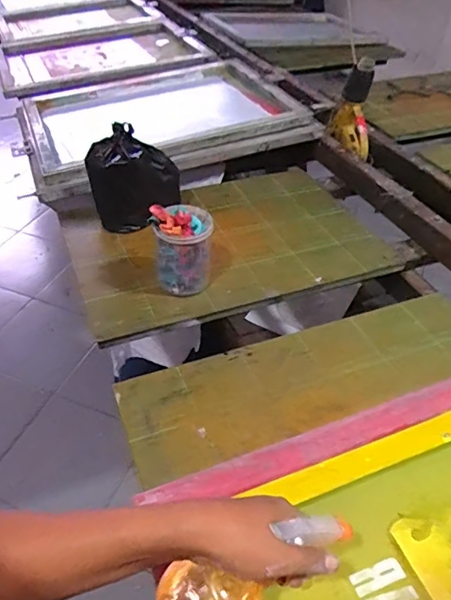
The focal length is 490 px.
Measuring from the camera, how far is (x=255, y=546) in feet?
1.21

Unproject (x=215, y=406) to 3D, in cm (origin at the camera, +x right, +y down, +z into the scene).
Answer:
(-1.4, 14.4, 66.0)

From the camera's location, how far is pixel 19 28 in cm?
179.5

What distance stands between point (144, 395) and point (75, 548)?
314mm

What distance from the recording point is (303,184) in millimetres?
1141

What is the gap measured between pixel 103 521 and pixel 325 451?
0.964ft

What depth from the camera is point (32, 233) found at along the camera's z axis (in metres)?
2.49

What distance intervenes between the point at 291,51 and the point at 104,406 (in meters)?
1.42

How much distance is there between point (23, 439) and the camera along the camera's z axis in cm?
171.5

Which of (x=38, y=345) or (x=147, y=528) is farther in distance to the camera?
(x=38, y=345)

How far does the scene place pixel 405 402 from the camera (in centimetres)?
62.0

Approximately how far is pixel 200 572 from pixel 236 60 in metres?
1.33

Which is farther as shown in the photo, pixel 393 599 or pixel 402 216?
pixel 402 216

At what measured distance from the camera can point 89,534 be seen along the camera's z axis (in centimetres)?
36.0

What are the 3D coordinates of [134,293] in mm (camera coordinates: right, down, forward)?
(-156, -11, 825)

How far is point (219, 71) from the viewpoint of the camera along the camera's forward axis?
1373 mm

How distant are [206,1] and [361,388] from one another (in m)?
2.12

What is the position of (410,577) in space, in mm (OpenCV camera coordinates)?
(177, 267, 480)

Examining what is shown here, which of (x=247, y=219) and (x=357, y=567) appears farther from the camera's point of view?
(x=247, y=219)

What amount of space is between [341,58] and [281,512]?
161.1 centimetres

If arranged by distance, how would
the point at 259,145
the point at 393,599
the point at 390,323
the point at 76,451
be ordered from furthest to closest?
the point at 76,451
the point at 259,145
the point at 390,323
the point at 393,599

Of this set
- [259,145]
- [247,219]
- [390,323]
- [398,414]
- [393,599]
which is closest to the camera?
[393,599]

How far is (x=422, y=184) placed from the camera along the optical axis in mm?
1083
